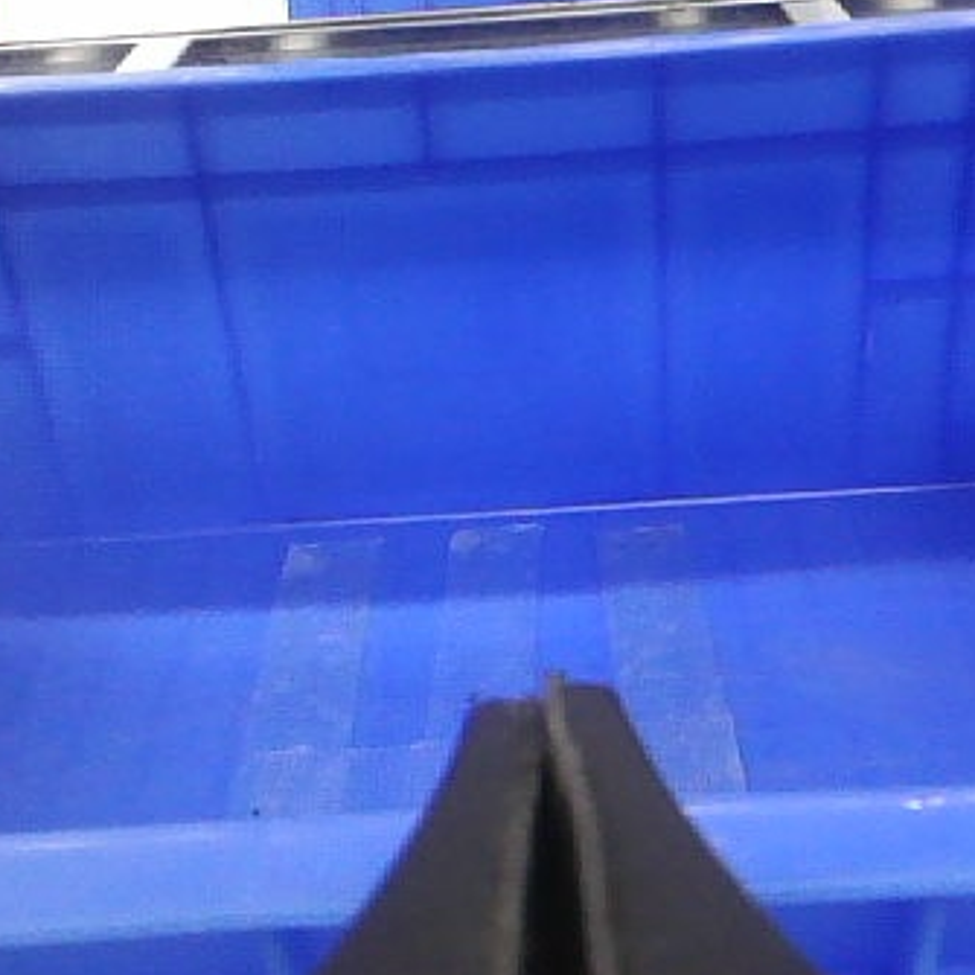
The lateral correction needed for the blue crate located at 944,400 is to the right.
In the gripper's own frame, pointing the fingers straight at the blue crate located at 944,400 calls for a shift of 13.5 cm right and 9.2 cm down.
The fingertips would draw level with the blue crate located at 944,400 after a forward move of 34.8 cm.
